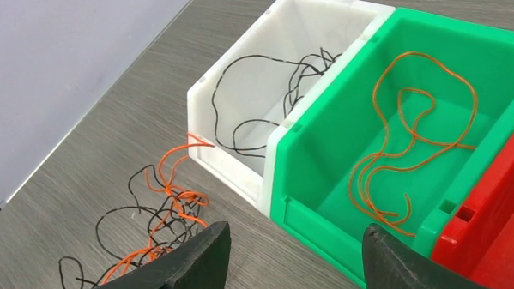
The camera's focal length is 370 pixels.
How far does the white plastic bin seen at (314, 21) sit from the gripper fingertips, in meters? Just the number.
0.26
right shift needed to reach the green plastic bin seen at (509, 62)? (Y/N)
Y
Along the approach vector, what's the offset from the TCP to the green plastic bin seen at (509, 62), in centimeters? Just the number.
13
